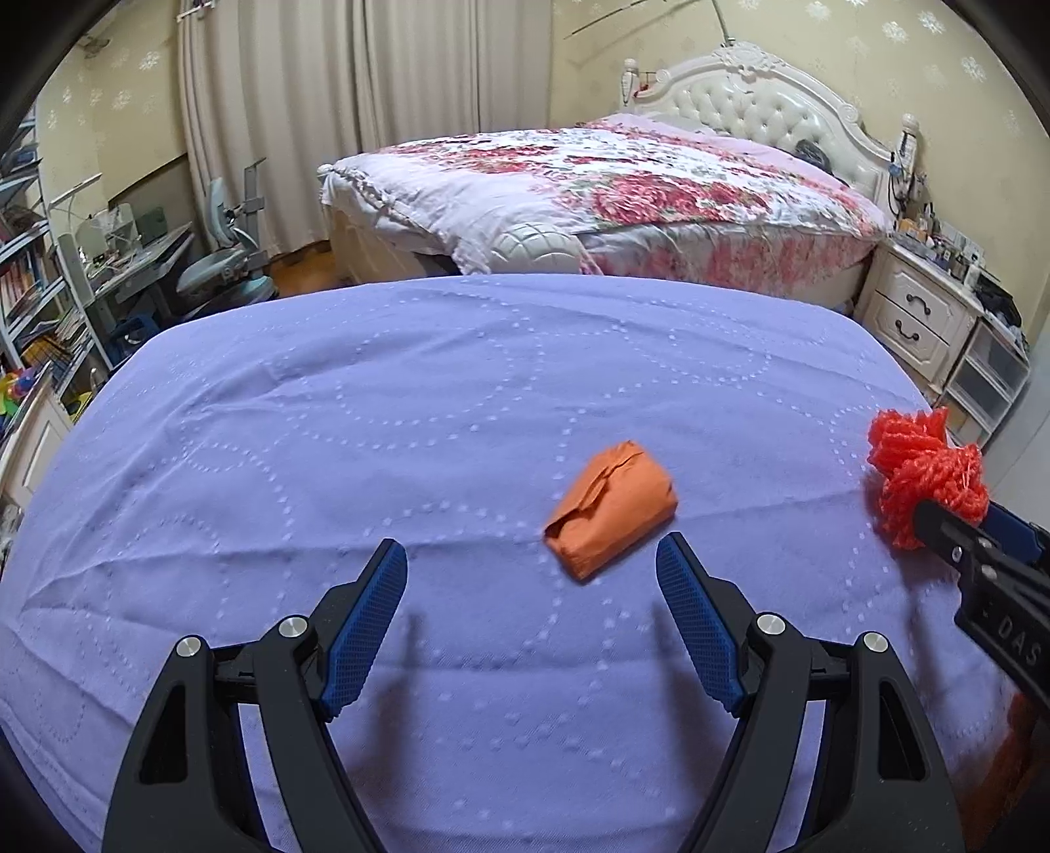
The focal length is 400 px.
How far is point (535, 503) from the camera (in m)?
0.15
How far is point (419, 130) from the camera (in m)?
1.94
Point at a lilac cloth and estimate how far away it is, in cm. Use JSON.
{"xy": [238, 472], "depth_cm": 16.4}
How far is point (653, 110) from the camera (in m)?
1.78
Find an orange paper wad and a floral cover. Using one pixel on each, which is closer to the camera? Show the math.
Orange paper wad: pixel (625, 496), depth ≈ 14.0 cm
Floral cover: pixel (654, 199), depth ≈ 48.4 cm
Depths: 14.0 < 48.4
Closer to the camera: orange paper wad
